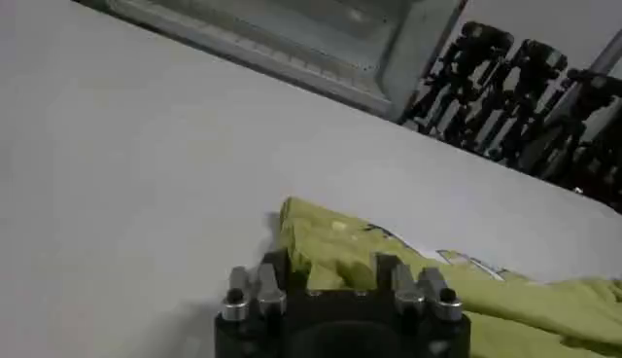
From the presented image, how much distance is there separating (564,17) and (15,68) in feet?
6.510

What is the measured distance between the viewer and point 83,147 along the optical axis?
0.232 m

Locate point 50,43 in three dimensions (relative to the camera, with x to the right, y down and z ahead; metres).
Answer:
(-0.278, -0.148, 0.338)

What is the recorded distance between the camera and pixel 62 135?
23.2 cm

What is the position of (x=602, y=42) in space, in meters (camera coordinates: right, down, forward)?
(1.408, -0.683, 1.552)

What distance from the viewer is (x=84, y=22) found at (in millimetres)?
419

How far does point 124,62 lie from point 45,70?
8.6 centimetres

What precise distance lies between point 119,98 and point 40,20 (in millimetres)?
192

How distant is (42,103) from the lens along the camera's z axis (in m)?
0.253

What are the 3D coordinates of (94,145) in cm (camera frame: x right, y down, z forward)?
(-16.2, -2.8, 23.8)

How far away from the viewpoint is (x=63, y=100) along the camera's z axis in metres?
0.266

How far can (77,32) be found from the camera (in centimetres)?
38.6

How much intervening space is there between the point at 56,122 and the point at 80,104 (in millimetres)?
35

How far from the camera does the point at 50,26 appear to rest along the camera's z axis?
0.373 metres

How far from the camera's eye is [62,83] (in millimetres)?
287

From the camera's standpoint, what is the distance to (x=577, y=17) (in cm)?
148.5

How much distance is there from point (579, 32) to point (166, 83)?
1947 mm
